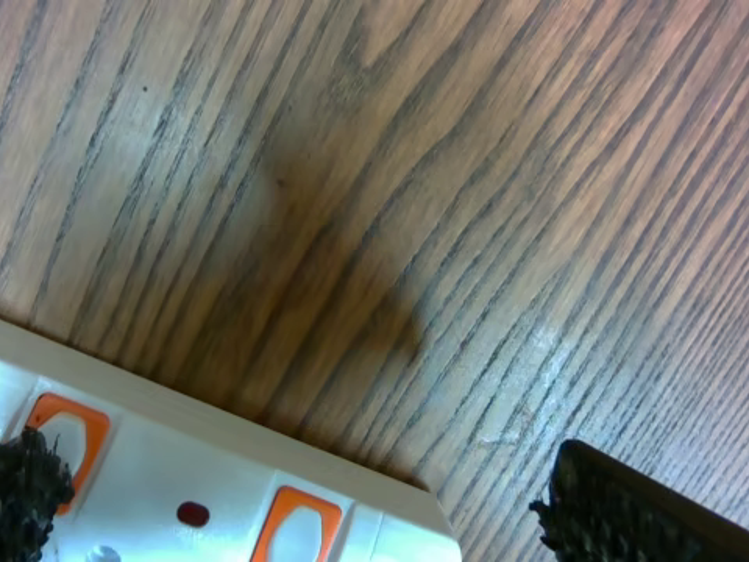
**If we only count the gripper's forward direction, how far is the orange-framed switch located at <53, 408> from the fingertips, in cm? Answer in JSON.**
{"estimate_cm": 1.2}

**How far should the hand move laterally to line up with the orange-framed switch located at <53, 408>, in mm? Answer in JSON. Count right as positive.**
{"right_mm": -53}

